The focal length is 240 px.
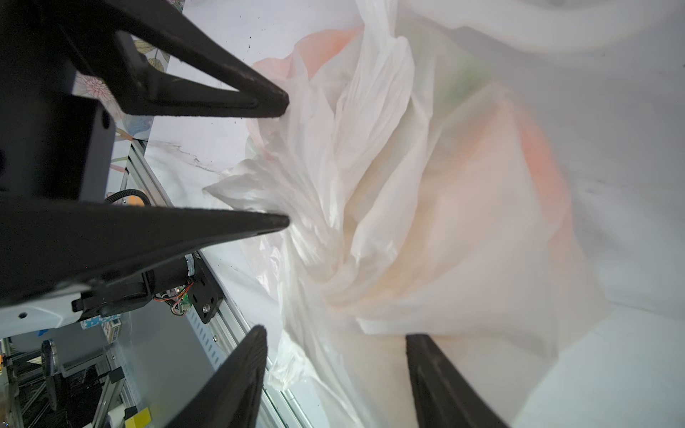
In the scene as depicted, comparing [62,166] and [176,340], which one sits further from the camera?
[176,340]

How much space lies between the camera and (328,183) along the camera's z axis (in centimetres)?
10.5

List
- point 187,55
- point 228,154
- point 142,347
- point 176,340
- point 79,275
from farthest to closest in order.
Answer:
point 142,347 > point 176,340 > point 228,154 > point 187,55 > point 79,275

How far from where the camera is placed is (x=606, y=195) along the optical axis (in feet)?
0.52

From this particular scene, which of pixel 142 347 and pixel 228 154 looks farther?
pixel 142 347

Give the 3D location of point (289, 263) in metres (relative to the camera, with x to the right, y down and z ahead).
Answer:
(-0.020, 0.026, 0.108)

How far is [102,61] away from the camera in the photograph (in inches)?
3.58

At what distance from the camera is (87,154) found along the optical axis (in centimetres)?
9.5

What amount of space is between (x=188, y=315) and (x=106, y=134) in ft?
1.43

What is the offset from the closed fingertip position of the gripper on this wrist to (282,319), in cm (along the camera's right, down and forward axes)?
(-2.2, -0.2, 1.3)

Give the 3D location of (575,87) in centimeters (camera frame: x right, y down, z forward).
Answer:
(16.5, -7.3, 16.3)

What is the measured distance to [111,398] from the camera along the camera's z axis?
626 millimetres

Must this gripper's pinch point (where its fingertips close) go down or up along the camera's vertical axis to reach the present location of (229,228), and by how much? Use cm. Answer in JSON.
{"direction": "up", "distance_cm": 4.2}

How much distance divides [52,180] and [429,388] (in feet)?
0.48

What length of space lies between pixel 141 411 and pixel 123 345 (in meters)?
0.16

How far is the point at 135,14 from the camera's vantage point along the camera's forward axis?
7.5 cm

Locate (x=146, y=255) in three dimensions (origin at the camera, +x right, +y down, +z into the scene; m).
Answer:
(-0.053, 0.014, 0.069)

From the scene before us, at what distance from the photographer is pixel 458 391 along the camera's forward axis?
62 millimetres

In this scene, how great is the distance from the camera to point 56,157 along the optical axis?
0.296 feet

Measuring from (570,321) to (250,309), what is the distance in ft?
1.14

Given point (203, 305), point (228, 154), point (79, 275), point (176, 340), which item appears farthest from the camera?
point (176, 340)

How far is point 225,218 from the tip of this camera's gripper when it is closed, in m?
0.06

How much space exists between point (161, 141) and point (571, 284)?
0.61 m

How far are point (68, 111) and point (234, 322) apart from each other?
0.35 meters

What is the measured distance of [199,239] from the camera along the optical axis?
0.08 meters

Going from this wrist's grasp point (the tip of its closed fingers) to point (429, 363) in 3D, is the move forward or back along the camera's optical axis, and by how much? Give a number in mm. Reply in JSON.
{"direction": "back", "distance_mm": 21}
